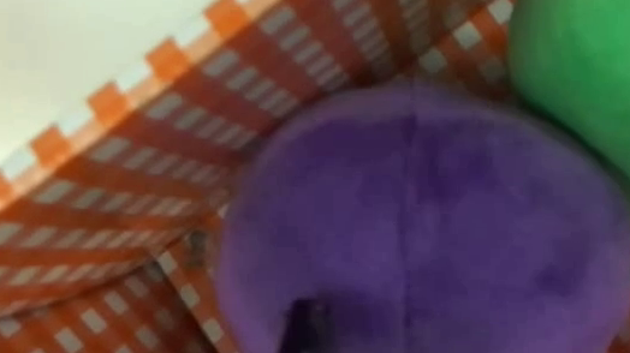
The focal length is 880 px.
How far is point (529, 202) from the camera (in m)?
0.164
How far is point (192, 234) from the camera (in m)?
0.223
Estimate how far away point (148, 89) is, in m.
0.128
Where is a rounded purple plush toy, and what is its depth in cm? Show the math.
Location: (422, 211)
Edges: (230, 207), (624, 321)
Size in pixels = sqrt((624 - 230)^2 + (321 - 207)^2) = 410 px
True size ≈ 8.1 cm
Depth = focal length * true size / size in pixels = 880 * 8.1 / 410 = 17.4 cm
